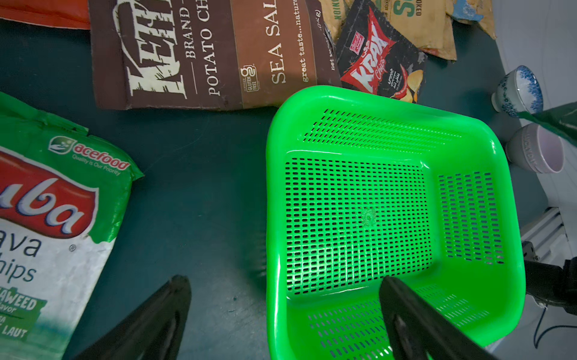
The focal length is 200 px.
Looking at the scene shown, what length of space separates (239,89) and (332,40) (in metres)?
0.173

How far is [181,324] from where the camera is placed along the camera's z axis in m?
0.089

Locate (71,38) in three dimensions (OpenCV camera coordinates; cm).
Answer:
(-22.0, -13.1, 20.6)

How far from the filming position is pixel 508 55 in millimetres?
545

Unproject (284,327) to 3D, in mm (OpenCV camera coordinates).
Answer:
(-1, 113, 159)

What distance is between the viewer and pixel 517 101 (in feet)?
1.445

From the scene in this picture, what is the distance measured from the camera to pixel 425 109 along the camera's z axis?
9.63 inches

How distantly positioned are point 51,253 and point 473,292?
502mm

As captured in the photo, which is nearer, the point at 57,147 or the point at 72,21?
the point at 57,147

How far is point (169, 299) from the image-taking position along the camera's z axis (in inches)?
3.17

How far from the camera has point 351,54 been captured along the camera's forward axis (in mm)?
317

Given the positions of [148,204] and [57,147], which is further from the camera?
[148,204]

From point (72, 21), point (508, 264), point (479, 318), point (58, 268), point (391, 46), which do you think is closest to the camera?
point (58, 268)

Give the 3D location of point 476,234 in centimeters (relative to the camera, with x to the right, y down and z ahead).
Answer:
(30.0, 8.8, 31.6)

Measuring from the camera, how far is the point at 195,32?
0.776 ft

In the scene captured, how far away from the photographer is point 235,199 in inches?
9.76

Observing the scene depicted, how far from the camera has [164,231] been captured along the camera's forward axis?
218 mm

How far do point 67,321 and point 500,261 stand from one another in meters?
0.506

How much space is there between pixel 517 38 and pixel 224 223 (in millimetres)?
845

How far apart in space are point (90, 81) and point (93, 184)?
0.108 metres

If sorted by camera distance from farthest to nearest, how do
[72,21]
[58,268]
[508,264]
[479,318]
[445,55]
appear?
1. [445,55]
2. [508,264]
3. [479,318]
4. [72,21]
5. [58,268]

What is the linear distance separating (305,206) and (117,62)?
0.254m

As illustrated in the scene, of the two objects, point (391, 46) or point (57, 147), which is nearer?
point (57, 147)

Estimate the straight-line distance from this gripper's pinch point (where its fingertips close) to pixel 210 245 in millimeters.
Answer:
164

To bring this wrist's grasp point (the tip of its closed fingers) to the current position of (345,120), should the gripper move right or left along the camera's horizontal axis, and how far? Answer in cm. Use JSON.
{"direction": "right", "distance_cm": 6.9}

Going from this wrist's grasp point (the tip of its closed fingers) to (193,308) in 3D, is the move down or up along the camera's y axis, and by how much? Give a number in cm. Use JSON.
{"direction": "down", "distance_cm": 8.6}

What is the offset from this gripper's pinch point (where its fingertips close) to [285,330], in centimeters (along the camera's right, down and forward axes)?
(0.0, 6.5, 6.5)
